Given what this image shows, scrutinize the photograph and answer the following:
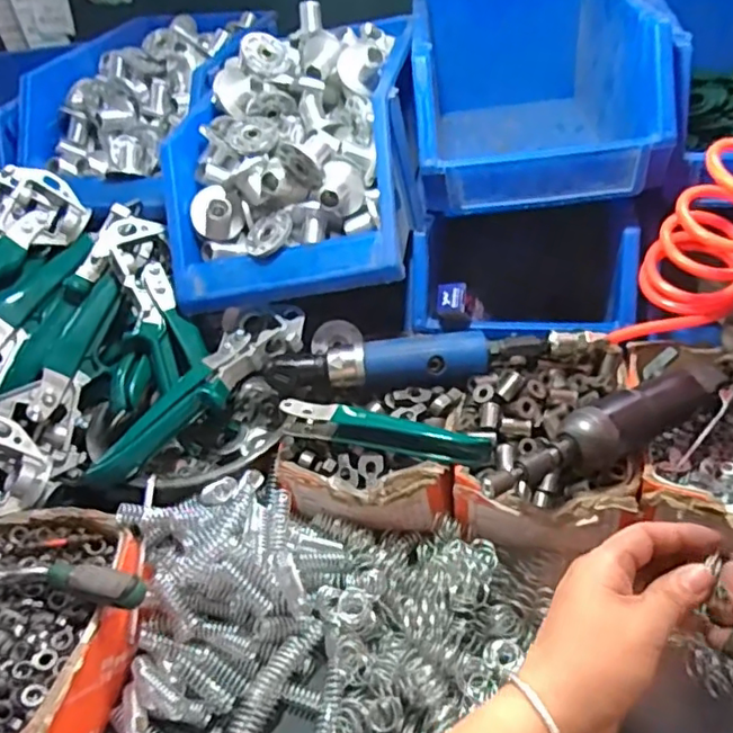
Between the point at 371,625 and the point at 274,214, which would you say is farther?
the point at 274,214

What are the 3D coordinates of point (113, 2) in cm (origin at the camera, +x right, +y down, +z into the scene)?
(-35.0, -50.3, 90.2)

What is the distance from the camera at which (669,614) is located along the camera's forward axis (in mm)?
326

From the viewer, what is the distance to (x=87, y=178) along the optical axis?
0.680m

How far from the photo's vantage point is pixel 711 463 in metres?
0.463

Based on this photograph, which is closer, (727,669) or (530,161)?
(727,669)

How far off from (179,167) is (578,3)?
485 millimetres

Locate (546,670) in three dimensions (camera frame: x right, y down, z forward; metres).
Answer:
(0.089, 0.150, 0.315)

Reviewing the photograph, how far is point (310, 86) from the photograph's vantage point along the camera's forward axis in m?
0.585

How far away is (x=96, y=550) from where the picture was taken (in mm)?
460

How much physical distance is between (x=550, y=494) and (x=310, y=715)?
213 millimetres

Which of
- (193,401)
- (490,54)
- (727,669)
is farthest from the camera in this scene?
(490,54)

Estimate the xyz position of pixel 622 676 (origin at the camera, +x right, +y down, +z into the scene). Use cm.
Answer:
(12.3, 14.9, 30.6)

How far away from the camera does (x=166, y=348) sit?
0.552 metres

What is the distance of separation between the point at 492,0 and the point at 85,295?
1.783 feet

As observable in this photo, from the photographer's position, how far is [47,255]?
0.635 metres

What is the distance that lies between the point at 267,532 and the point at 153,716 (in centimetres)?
12.9

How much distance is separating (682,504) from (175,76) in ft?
2.141

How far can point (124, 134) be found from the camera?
2.267ft

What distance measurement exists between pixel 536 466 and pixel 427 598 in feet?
0.361

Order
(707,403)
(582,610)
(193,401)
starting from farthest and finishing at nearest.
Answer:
1. (193,401)
2. (707,403)
3. (582,610)

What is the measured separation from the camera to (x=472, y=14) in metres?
0.733

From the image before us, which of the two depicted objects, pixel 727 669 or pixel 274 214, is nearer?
pixel 727 669
